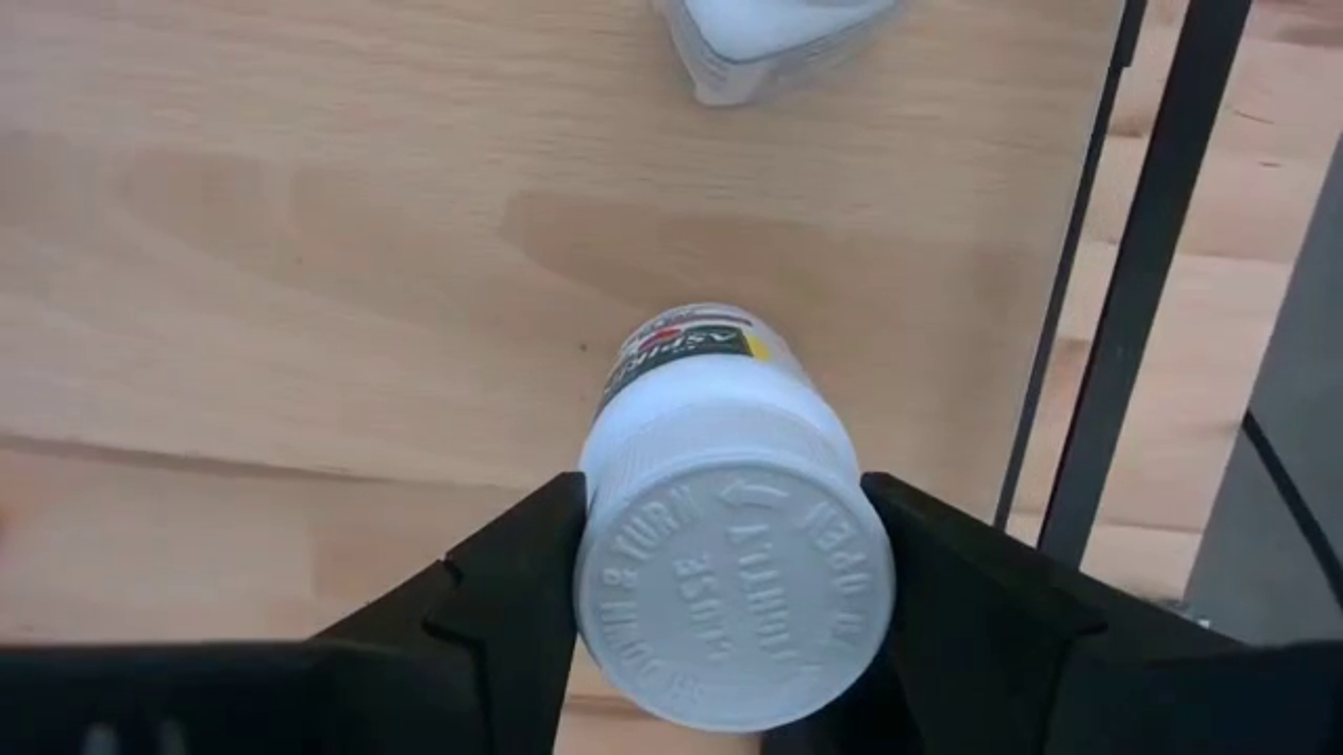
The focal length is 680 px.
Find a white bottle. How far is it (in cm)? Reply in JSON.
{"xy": [735, 575], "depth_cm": 8.6}
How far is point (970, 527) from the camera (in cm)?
8.3
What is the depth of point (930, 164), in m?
0.167
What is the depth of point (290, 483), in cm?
34.5
